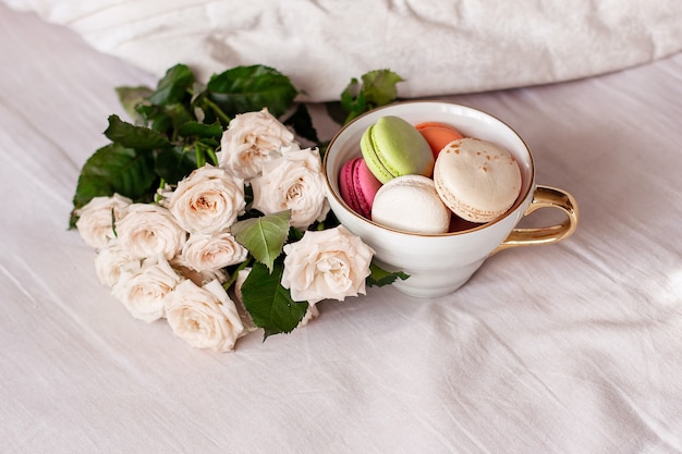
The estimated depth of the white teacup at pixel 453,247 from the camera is 0.564 m.
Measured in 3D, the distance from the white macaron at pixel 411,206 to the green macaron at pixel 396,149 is 0.038 m.
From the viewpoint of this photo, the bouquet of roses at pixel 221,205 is 0.583 m away.
